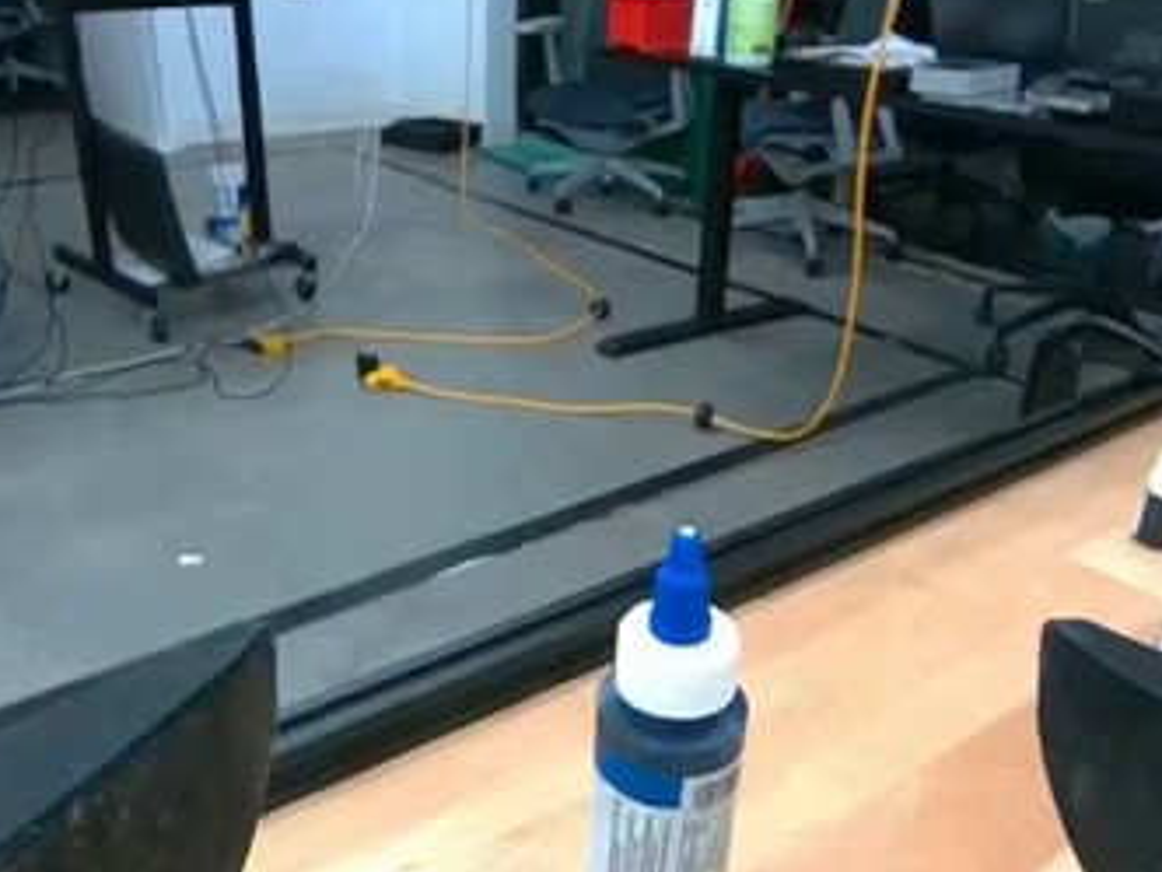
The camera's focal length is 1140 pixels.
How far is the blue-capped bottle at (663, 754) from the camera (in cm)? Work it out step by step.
True size ≈ 3.2 cm
Opposite edges: (596, 749), (739, 760)
Size in pixels = sqrt((739 - 596)^2 + (760 - 749)^2) = 143 px
Distance = focal length * true size / size in pixels = 1140 * 3.2 / 143 = 25.5 cm
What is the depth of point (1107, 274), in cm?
340.6
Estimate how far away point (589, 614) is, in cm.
40.1
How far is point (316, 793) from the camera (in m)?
0.336
